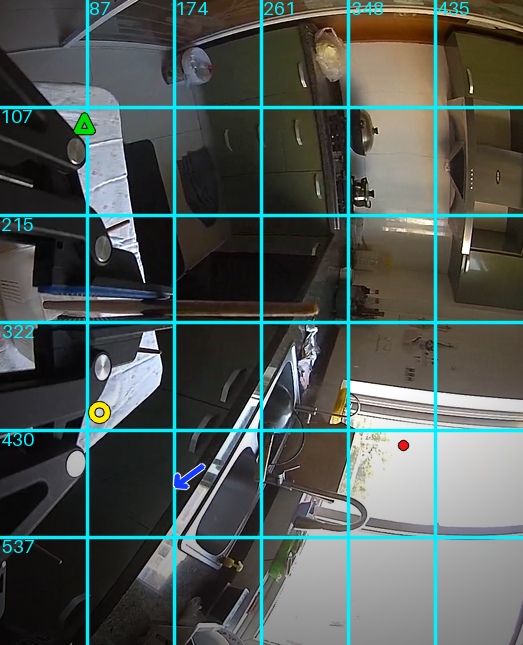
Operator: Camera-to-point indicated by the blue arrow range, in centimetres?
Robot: 65.2
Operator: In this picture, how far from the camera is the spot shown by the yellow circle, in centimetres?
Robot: 47.1
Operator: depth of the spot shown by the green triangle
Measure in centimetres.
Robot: 34.5
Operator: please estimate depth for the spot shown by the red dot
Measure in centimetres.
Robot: 134.9
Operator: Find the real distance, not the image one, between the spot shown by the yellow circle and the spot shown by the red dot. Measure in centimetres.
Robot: 140.6
